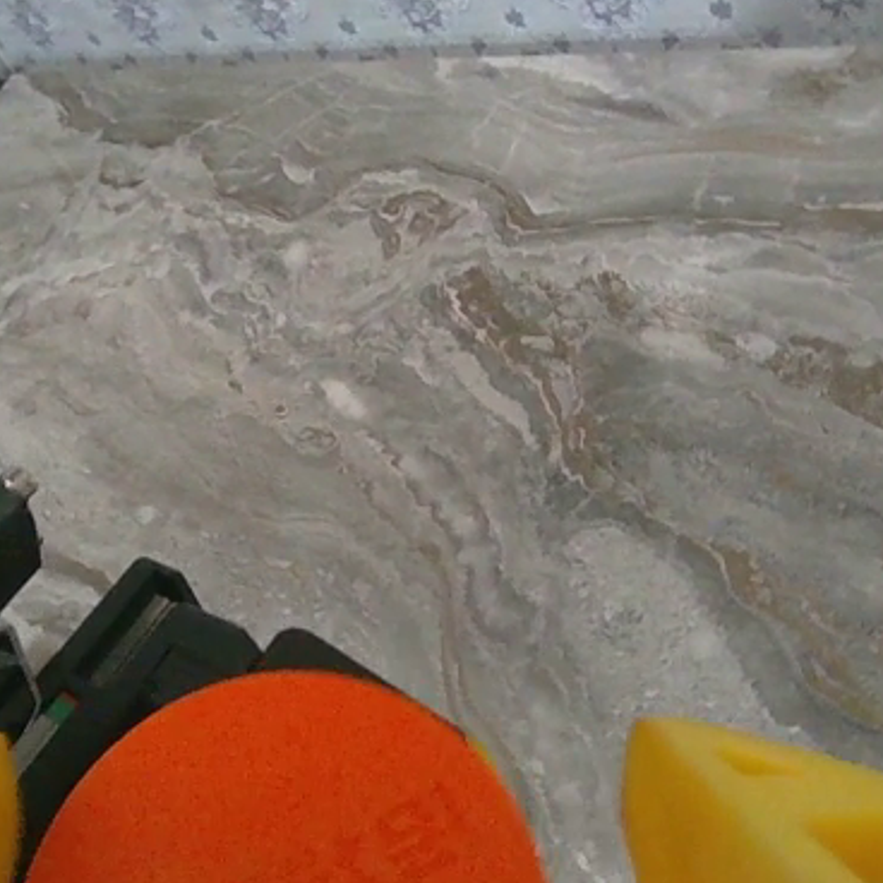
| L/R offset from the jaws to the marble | Right: 13.6cm. |
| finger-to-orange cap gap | 0.9cm. |
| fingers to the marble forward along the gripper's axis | 30.8cm. |
